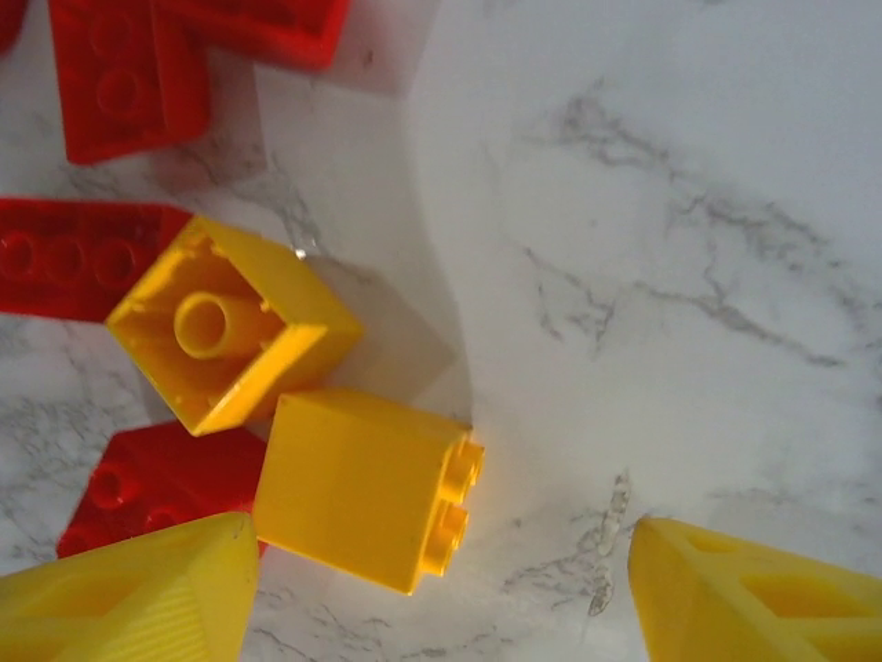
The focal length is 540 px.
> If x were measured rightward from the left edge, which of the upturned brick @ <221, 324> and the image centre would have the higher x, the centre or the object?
the centre
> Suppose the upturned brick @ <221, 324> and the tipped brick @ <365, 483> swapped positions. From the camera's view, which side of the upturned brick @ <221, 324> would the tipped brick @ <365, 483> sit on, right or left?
left
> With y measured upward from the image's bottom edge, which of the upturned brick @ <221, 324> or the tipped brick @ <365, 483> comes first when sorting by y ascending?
the tipped brick
